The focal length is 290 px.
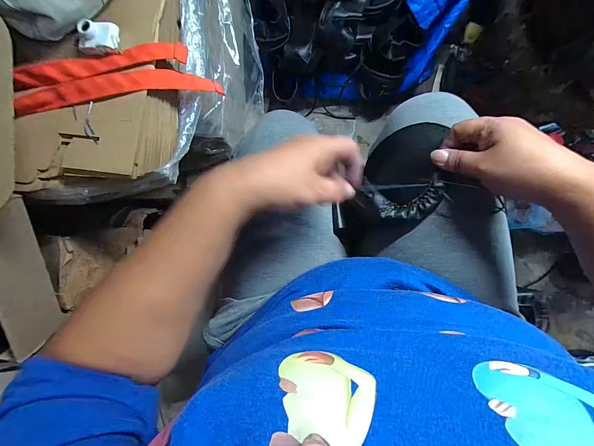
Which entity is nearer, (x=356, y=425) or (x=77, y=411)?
(x=356, y=425)

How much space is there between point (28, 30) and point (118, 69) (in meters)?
0.101

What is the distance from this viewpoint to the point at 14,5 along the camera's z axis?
0.968 feet

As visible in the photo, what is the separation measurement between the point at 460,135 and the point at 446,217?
0.275ft

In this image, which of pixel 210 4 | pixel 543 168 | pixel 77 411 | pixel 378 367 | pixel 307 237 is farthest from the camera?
pixel 210 4

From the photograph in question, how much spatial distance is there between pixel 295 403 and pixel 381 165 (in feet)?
1.015

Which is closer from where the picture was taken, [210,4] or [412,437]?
[412,437]

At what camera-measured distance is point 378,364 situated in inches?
6.32

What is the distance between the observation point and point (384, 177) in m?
0.384

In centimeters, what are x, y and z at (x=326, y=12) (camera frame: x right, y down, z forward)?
(5.5, -39.7, 55.5)

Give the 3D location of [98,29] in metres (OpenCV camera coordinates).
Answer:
(-0.217, -0.212, 0.323)

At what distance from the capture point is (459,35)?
697 mm

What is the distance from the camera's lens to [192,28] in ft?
1.219

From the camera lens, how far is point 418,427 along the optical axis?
0.432 feet

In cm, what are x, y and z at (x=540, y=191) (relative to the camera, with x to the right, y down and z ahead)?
(19.8, -2.5, 23.9)

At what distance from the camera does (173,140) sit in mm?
369

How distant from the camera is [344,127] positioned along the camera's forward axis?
0.767m

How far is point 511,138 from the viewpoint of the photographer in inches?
10.00

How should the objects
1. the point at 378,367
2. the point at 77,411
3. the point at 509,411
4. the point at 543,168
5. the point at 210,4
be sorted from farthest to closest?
the point at 210,4 > the point at 543,168 > the point at 77,411 > the point at 378,367 > the point at 509,411

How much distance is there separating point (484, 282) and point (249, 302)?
25.1 cm

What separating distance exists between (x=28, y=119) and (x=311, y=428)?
39.2 centimetres

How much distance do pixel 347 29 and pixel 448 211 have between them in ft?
1.497
